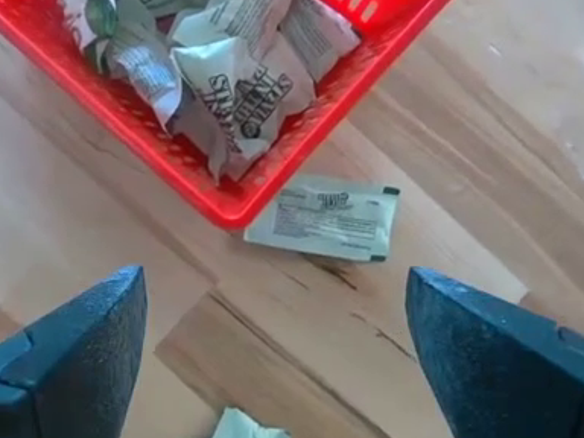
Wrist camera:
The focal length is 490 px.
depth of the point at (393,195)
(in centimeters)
21.8 centimeters
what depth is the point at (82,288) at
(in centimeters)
20.8 centimeters
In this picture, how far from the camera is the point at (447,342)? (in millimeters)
94 millimeters
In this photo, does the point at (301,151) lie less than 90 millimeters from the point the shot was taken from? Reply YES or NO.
NO
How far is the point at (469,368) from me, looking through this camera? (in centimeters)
8.8 centimeters
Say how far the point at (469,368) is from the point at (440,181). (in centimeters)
14.6 centimeters
